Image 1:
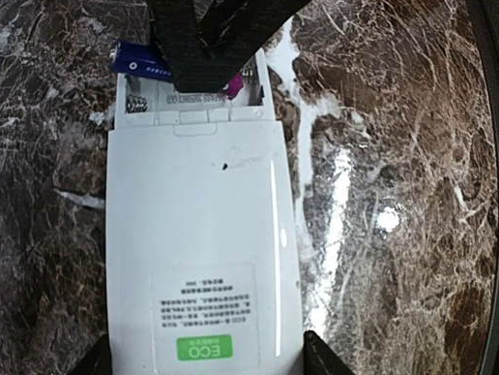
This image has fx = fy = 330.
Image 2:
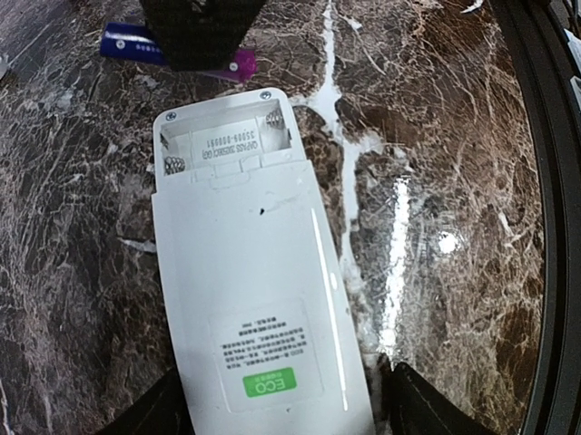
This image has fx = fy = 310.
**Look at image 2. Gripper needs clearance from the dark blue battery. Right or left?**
Right.

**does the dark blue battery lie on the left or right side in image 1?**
Left.

